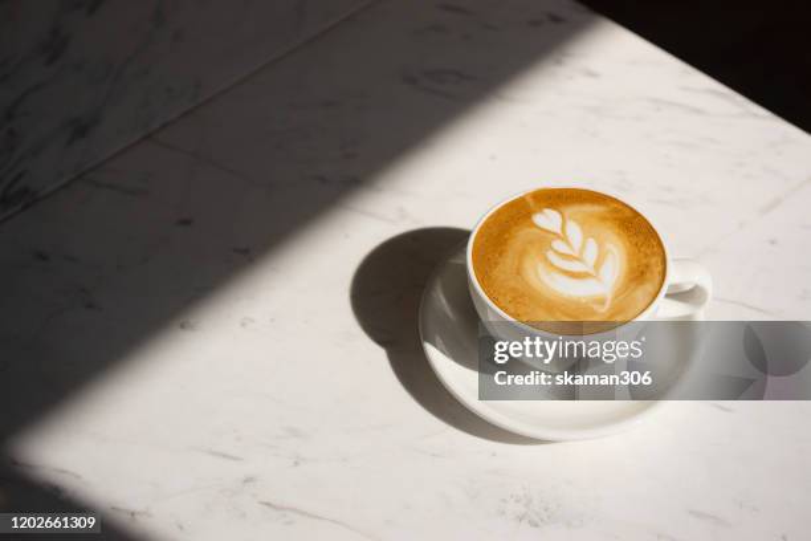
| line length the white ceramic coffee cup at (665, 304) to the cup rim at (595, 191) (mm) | 68 |
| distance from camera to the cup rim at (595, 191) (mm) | 702 |
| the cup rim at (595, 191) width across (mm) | 98 |
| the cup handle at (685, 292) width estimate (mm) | 22 |
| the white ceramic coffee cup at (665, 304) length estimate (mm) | 119 |
